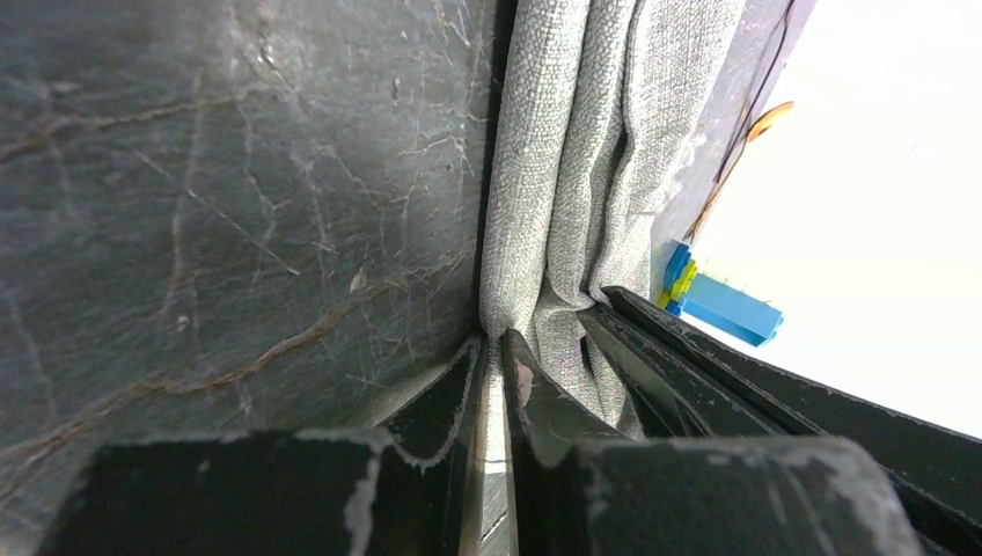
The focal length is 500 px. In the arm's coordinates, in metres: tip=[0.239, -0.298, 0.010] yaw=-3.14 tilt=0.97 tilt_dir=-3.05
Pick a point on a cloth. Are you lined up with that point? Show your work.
Cloth: at (615, 60)
Going straight down, the gripper lands at: (479, 334)
Gap right in the image ≈ 0.026 m
Gap up in the image ≈ 0.077 m
Image right, in the arm's axes = (cos(yaw), sin(yaw)) = (cos(-3.14), sin(-3.14)) = (-1.000, -0.002)
Image up, in the arm's axes = (-sin(yaw), cos(yaw)) = (0.002, -1.000)
Move = gap right · image right + gap up · image up = 0.026 · (-1.000, -0.002) + 0.077 · (0.002, -1.000) = (-0.026, -0.077) m
New position = tip + move = (0.239, -0.298) + (-0.026, -0.077) = (0.213, -0.375) m
Distance to move = √((-0.026)² + (-0.077)²) = 0.081 m
Lined up (within 0.02 m)? 0.081 ≥ 0.02, so no
